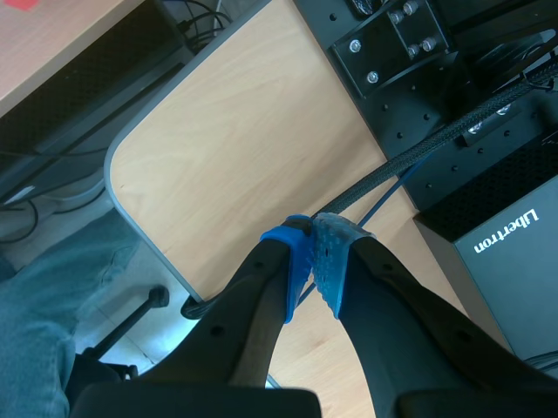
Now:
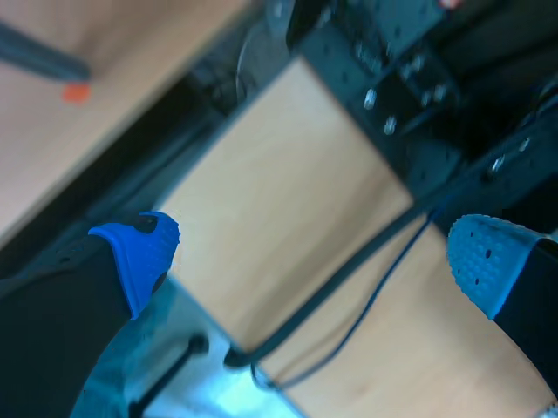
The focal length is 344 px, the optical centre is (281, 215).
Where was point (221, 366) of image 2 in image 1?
[179, 316]
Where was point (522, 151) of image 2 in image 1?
[502, 115]
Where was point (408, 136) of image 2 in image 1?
[389, 90]
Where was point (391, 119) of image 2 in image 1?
[375, 68]
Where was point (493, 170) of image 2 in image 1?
[469, 134]
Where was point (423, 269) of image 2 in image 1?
[388, 230]
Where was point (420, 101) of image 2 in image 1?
[408, 48]
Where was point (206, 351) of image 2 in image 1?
[166, 303]
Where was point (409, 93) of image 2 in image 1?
[396, 42]
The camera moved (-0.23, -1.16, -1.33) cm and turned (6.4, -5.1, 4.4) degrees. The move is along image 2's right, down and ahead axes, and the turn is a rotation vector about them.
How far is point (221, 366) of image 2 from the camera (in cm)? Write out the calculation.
Same point in image 1: (179, 316)
Lens distortion: small
Corrected for the turn = (179, 316) rotated by (-6.4, 5.1, -4.4) degrees = (218, 363)
Disparity in x = 218 − 221 = -3 px, too small to triangulate
Estimated depth ≈ 109.1 cm
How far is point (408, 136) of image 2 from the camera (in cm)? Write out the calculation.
Same point in image 1: (389, 90)
Lens distortion: small
Corrected for the turn = (389, 90) rotated by (-6.4, 5.1, -4.4) degrees = (411, 120)
Disparity in y = 120 − 136 = -16 px
Pixels from centre = 120 − 215 = -95 px
Depth = (focal length × move down − pixels from centre × move ahead) ÷ disparity = (344 × (-1.16) − (-95) × (-1.33)) ÷ (-16) = (-399.04 − 126.35) ÷ (-16) = -525.39 ÷ (-16) = 32.8 cm
